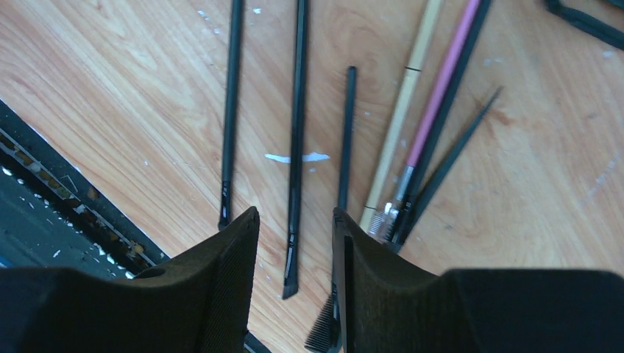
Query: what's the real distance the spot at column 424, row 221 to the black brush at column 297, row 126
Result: ~9.2 cm.
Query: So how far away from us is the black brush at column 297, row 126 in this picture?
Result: ~16.2 cm.
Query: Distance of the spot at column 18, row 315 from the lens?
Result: ~3.0 cm.
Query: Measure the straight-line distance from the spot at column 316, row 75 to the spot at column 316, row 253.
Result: ~10.6 cm.
